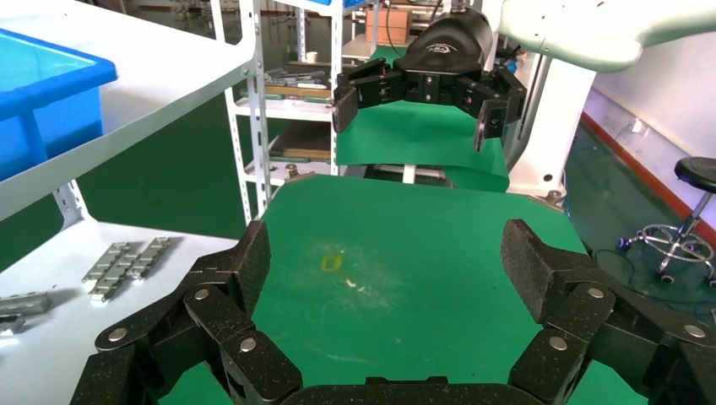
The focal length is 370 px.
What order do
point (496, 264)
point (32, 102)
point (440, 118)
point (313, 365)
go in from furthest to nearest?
point (440, 118)
point (496, 264)
point (313, 365)
point (32, 102)

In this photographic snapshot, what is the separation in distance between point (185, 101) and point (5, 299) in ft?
1.909

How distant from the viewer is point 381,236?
0.732 meters

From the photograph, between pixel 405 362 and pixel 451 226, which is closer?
pixel 405 362

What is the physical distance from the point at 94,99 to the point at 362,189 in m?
0.598

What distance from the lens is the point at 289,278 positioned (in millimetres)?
622

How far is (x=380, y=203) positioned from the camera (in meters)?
0.825

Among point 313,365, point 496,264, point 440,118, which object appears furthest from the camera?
point 440,118

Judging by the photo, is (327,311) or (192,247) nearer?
(327,311)

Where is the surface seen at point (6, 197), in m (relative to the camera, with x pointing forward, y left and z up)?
(0.269, 0.260, 0.007)

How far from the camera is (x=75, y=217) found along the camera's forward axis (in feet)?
3.109

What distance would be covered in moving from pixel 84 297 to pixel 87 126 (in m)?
0.563

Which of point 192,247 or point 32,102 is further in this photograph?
point 192,247

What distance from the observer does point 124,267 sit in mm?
790

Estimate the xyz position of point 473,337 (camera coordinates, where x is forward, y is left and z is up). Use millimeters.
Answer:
(549, -171, -195)

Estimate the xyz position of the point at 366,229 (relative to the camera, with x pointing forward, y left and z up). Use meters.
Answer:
(0.746, -0.014, -0.045)

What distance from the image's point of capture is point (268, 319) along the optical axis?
55.2 centimetres

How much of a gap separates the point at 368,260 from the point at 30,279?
0.705m

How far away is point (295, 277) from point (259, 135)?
0.303 m

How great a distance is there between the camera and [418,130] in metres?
1.631

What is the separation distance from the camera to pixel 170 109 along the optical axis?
43.7cm

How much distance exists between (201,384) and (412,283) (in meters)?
0.350

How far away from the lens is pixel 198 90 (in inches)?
19.33
